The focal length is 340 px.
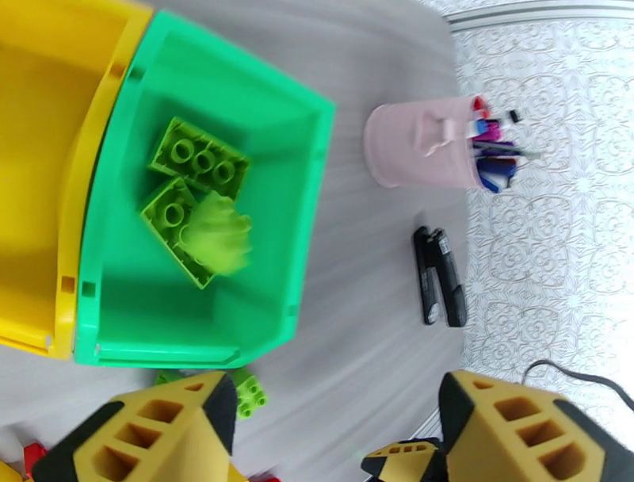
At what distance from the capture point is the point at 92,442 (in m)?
0.042

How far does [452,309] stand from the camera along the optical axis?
418 millimetres

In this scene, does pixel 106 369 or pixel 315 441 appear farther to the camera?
pixel 315 441

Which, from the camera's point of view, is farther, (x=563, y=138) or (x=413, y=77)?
(x=563, y=138)

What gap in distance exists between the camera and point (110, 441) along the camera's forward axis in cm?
4.5

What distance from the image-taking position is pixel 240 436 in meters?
0.252

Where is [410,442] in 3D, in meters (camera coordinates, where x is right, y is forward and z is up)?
(0.075, 0.248, -0.187)

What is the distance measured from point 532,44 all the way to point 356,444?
69.4 cm

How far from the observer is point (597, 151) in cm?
39.7

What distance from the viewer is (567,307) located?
1.626ft

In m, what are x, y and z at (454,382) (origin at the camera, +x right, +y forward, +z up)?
(0.036, 0.082, -0.042)

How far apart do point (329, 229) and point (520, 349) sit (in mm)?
539

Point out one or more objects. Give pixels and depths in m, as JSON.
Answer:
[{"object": "lego", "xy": [218, 235], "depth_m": 0.176}]

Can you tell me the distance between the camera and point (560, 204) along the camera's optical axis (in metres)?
0.474

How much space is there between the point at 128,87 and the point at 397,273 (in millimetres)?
356

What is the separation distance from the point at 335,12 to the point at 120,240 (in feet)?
0.975

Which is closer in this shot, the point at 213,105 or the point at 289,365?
the point at 213,105

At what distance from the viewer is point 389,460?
22.9cm
